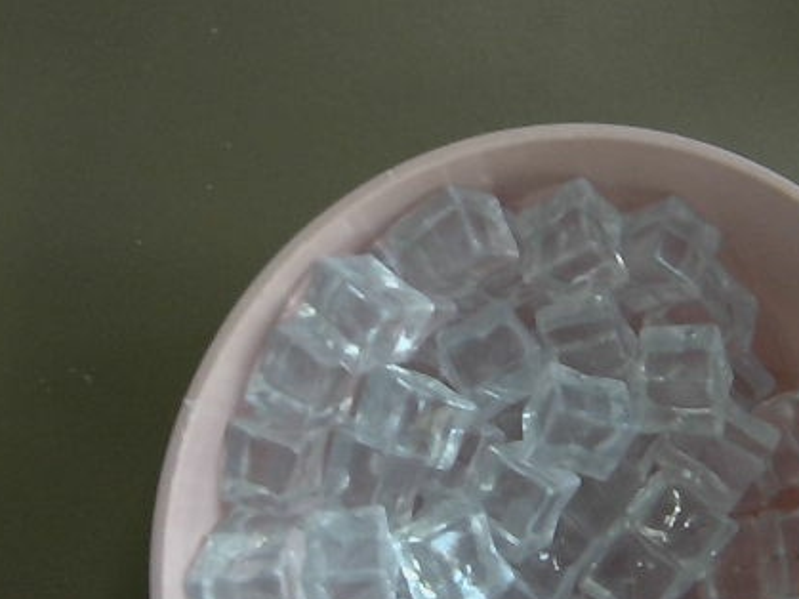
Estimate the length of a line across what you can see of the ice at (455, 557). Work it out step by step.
Real span ~ 2.5 cm
Edge pixels: (407, 580), (492, 540)
Apparent span = sqrt((492 - 407)**2 + (580 - 540)**2) = 94 px
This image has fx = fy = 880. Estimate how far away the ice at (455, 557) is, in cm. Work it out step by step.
Depth = focal length * real span / apparent span = 880 * 2.5 / 94 = 23.4 cm
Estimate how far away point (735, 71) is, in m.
0.322
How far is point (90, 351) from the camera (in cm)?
28.9
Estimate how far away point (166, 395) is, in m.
0.289
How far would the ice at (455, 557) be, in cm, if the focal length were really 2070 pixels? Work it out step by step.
Depth = focal length * real span / apparent span = 2070 * 2.5 / 94 = 55.1 cm
